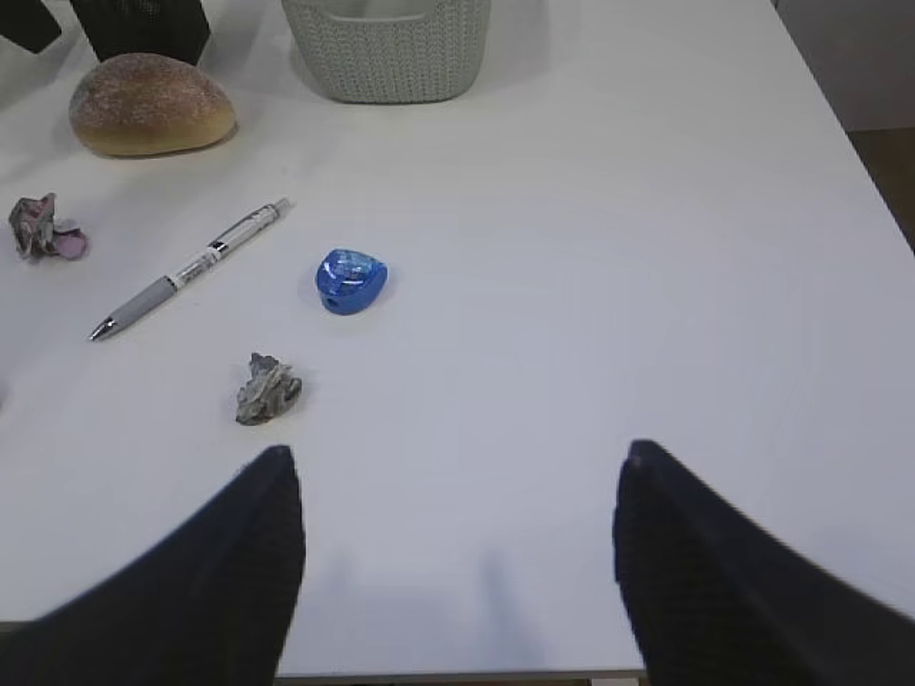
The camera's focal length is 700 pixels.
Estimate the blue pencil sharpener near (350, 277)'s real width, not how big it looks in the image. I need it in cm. 3.7 cm
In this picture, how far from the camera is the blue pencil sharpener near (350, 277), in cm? 41.2 cm
